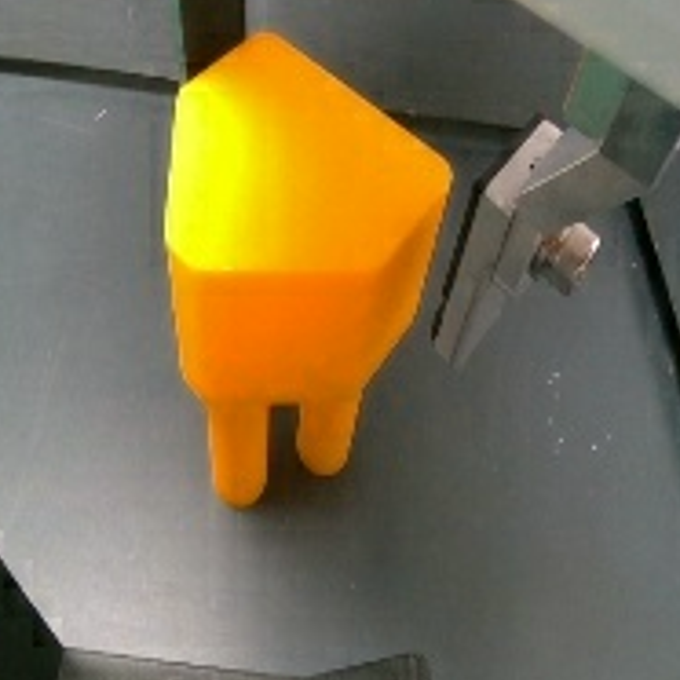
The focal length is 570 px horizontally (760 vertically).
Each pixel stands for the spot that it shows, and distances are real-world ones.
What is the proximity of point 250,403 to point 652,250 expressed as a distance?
216mm

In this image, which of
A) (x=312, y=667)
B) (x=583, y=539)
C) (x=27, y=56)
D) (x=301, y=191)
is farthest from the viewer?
(x=27, y=56)

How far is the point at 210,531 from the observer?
0.192 metres

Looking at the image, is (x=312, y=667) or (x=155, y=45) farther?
(x=155, y=45)

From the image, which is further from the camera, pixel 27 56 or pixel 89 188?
pixel 27 56

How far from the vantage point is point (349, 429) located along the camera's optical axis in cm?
19.1

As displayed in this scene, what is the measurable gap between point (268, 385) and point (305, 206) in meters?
0.037

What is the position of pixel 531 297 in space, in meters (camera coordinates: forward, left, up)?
(0.257, -0.083, 0.014)

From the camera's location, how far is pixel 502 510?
0.210 metres

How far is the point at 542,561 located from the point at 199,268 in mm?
148

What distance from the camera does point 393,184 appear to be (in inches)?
5.10

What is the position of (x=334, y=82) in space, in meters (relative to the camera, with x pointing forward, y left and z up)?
(0.144, 0.001, 0.049)

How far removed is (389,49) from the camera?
28.9cm

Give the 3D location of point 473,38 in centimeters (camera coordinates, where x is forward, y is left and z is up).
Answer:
(28.9, -6.7, 11.4)

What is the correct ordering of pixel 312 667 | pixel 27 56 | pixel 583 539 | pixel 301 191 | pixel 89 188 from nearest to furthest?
1. pixel 301 191
2. pixel 312 667
3. pixel 583 539
4. pixel 89 188
5. pixel 27 56

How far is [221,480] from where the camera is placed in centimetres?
18.8

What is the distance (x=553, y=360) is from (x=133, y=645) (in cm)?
17.8

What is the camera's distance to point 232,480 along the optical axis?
184 mm

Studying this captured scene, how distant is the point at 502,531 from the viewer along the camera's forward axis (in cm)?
20.7

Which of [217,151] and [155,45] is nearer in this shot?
[217,151]

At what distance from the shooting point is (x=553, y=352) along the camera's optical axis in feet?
0.803

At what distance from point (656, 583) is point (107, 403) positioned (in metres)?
0.197

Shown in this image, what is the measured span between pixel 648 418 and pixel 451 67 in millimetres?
153
